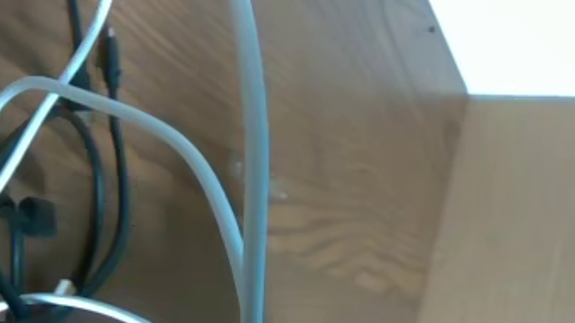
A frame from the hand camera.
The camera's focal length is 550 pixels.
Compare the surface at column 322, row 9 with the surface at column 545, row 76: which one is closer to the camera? the surface at column 322, row 9
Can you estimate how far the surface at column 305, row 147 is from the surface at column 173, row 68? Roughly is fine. around 171 millimetres
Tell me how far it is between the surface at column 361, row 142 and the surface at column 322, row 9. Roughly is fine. around 153 millimetres
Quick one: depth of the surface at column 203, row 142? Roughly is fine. around 349 millimetres
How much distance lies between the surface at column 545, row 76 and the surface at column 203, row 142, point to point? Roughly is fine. around 619 millimetres
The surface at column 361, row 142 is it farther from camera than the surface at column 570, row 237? no
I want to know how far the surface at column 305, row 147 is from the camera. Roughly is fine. around 465 millimetres
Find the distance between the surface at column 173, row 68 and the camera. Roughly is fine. around 320 millimetres
